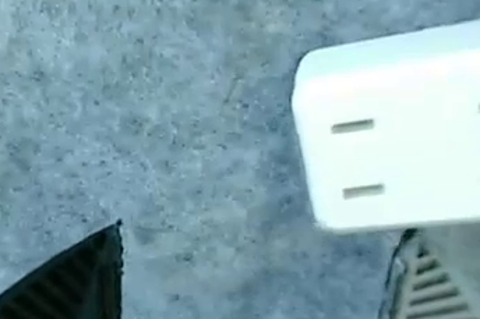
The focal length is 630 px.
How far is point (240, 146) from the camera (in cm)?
13.8
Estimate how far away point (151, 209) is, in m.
0.151
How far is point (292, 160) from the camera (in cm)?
13.5
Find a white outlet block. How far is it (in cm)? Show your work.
Position in the image: (463, 121)
Opposite edges: (443, 27), (462, 220)
Size in the image = √((462 − 443)² + (220 − 27)²) = 194 px
Actual size ≈ 3.4 cm
Distance from the camera = focal length × actual size / size in the image = 630 × 3.4 / 194 = 11.0 cm
